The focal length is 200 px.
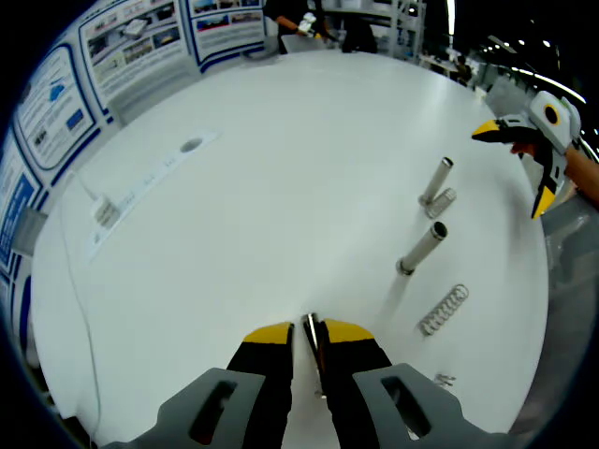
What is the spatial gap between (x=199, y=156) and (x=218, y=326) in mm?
224

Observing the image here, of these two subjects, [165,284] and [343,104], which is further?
[343,104]

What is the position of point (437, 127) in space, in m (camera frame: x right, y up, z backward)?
(0.260, 0.196, -0.281)

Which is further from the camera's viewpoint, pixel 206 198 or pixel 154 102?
pixel 154 102

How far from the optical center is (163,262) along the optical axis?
0.508 feet

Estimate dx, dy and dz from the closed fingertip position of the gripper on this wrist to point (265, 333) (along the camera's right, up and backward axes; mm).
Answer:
(-23, 5, 24)

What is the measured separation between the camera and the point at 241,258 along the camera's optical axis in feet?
0.512

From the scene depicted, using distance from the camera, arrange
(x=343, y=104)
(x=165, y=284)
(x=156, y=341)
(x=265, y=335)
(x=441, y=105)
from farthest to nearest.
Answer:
1. (x=441, y=105)
2. (x=343, y=104)
3. (x=165, y=284)
4. (x=156, y=341)
5. (x=265, y=335)

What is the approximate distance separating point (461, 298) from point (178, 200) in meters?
0.305

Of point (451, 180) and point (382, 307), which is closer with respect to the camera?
point (382, 307)

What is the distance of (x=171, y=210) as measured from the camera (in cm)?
18.8

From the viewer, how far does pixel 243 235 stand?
0.168 meters

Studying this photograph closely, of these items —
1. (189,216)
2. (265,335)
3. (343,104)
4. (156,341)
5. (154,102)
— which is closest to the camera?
(265,335)

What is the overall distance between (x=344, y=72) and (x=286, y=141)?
491 mm

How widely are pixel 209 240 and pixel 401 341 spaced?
179mm

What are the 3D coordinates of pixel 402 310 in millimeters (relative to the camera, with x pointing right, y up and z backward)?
(75, -61, -127)

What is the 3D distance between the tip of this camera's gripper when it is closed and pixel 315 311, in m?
0.017

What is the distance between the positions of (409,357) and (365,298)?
0.196ft

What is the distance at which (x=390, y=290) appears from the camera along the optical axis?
13.7cm

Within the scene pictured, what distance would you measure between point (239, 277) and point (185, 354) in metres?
0.081

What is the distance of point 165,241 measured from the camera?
16.7 cm

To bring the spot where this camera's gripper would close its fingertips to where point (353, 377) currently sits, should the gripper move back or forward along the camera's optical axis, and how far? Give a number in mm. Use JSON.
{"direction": "back", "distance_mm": 63}

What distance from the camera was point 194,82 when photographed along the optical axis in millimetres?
601

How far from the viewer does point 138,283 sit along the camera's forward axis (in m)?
0.142

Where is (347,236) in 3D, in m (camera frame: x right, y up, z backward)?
(0.038, -0.006, -0.164)

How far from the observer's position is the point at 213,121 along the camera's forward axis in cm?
30.4

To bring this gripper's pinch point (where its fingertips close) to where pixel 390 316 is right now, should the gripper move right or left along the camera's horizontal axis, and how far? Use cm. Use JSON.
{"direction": "right", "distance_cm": 6.1}
